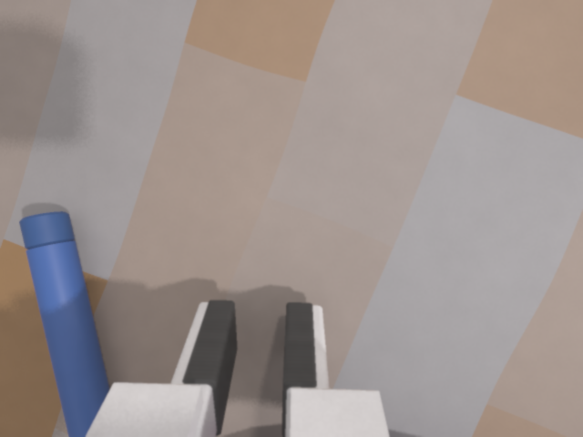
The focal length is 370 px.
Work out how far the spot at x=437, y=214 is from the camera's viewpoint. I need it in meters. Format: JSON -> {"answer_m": 0.126}
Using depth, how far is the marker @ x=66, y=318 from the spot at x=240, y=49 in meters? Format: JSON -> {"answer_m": 0.116}
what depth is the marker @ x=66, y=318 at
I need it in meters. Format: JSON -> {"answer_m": 0.132}
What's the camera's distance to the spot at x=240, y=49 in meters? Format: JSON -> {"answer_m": 0.134}
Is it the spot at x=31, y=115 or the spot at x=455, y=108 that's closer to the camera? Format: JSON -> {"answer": "spot at x=455, y=108"}
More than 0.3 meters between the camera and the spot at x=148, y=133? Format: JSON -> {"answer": false}
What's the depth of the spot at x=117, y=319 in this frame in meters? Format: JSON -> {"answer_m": 0.145}
